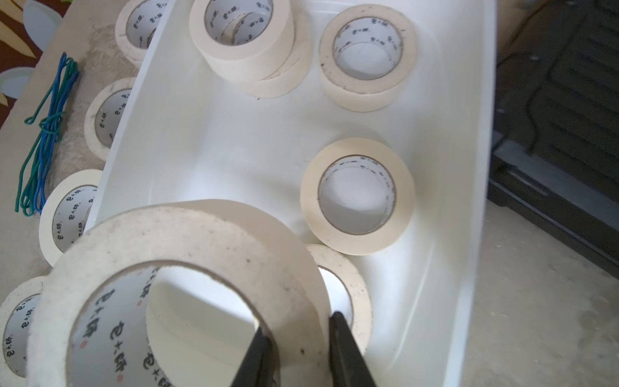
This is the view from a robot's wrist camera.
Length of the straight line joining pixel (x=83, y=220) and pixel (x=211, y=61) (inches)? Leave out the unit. 10.5
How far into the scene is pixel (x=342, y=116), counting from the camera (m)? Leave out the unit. 0.304
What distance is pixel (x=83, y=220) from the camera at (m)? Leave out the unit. 0.308
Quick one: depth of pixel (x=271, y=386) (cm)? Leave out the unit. 7.7
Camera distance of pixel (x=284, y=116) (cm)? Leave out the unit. 31.1
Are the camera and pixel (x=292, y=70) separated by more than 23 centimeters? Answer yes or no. Yes
